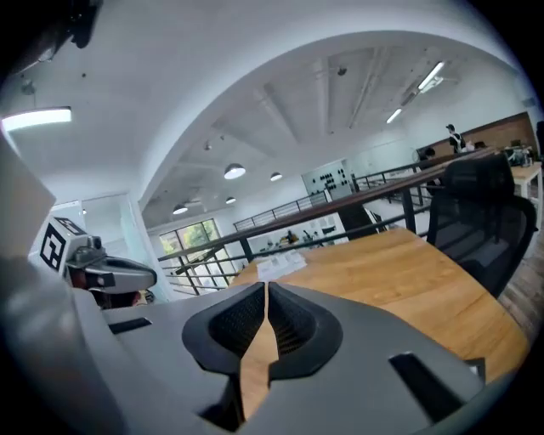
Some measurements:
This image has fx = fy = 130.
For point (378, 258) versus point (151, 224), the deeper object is point (151, 224).
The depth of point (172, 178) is 388cm.
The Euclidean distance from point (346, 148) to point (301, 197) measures 333cm.
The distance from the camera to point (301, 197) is 647cm.
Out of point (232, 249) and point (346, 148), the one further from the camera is point (232, 249).
